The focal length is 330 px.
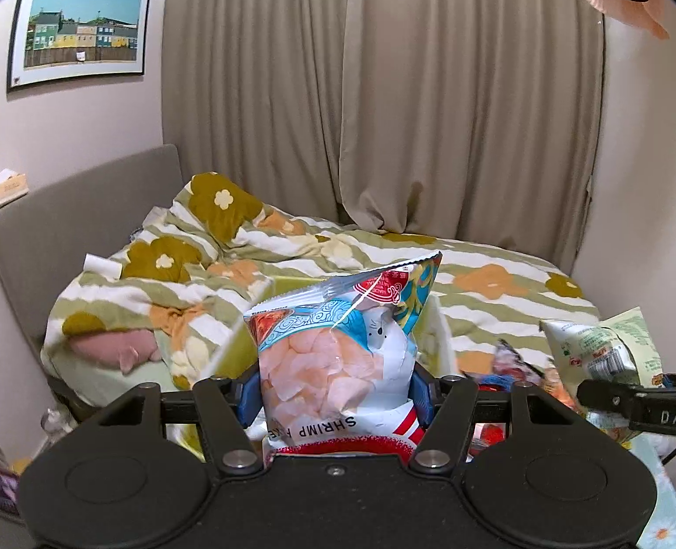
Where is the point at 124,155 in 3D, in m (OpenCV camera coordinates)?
(-0.958, -0.553, 1.167)

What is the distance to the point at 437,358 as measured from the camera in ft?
1.243

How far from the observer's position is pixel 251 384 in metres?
0.110

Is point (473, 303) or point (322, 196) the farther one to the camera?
point (322, 196)

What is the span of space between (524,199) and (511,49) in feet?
2.327

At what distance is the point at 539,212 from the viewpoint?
1.318 metres

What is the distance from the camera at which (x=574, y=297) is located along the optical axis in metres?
1.009

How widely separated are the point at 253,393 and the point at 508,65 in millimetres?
1554

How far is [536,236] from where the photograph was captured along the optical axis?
137.2 centimetres

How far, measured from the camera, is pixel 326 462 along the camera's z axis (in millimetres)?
59

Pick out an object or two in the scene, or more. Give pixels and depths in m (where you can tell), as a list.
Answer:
- green cardboard box [236, 350]: 0.359 m
- shrimp cracker bag [336, 337]
- pale green bag [604, 350]

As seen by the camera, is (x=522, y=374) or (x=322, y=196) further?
(x=322, y=196)

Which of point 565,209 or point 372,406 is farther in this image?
point 565,209

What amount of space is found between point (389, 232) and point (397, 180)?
0.780ft

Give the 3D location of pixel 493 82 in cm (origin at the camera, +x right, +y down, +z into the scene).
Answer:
(67.4, -84.3, 111.7)

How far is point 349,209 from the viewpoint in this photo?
4.464 feet

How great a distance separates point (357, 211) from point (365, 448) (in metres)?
1.323

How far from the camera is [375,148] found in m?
1.305
